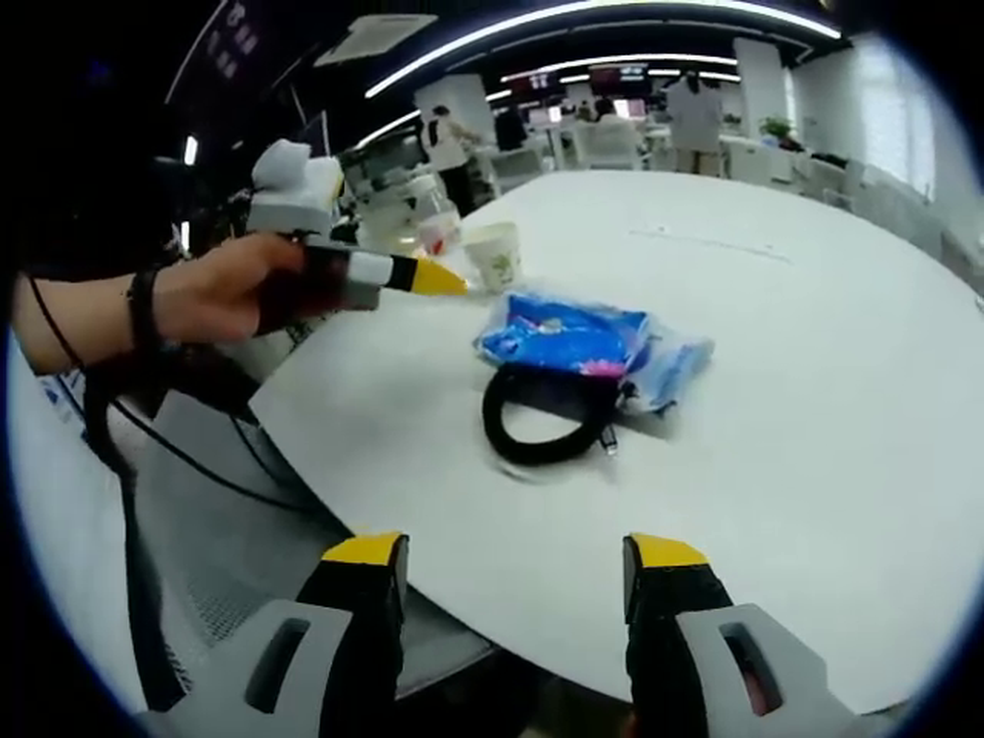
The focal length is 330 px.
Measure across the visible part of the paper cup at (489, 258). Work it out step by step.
Actual size ~ 6.1 cm
Edges: (472, 262), (519, 254)
Size in pixels = sqrt((519 - 472)**2 + (262 - 254)**2) = 48 px
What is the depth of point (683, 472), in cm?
20.2
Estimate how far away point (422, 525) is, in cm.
22.8
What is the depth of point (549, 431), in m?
0.258
